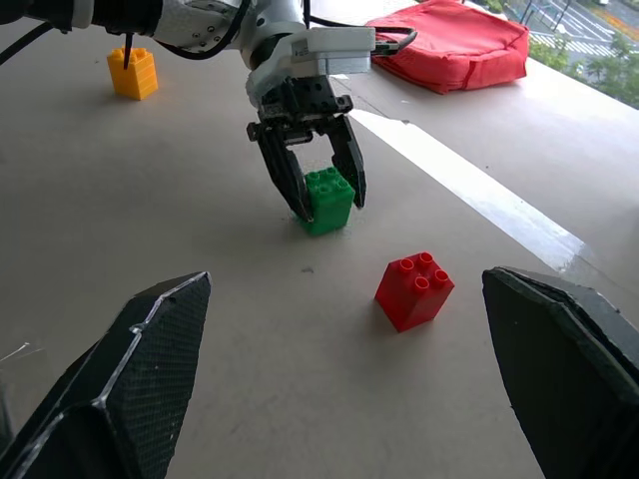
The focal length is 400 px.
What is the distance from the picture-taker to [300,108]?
0.276 metres

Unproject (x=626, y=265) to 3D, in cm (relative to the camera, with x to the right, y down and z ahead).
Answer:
(26.1, 2.2, 32.3)

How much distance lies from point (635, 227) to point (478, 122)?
19.8 centimetres

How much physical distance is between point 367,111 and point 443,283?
0.276 m

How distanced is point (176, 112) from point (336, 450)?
1.117ft

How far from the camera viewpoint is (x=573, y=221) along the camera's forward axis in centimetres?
35.6

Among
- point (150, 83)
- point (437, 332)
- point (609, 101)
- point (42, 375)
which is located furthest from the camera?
point (609, 101)

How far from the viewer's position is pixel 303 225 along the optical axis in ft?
0.998

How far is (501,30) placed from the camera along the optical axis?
1.903 feet

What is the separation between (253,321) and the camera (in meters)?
0.242

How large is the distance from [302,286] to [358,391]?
0.257 ft

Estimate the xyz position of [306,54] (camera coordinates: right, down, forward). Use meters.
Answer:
(-0.005, -0.120, 0.254)

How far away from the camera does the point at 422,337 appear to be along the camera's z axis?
249mm

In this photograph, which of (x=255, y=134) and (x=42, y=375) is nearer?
(x=42, y=375)

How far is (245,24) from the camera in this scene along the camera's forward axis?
0.984 ft

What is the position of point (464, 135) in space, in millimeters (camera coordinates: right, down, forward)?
(171, -118, 443)

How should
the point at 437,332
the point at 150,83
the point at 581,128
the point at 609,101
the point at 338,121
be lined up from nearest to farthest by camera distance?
the point at 437,332, the point at 338,121, the point at 150,83, the point at 581,128, the point at 609,101

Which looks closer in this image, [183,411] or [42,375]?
[183,411]

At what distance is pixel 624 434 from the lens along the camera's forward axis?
0.056 meters

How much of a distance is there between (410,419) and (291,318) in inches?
3.53

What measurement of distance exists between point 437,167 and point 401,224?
4.08 inches

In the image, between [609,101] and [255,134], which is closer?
[255,134]

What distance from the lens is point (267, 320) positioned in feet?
0.801
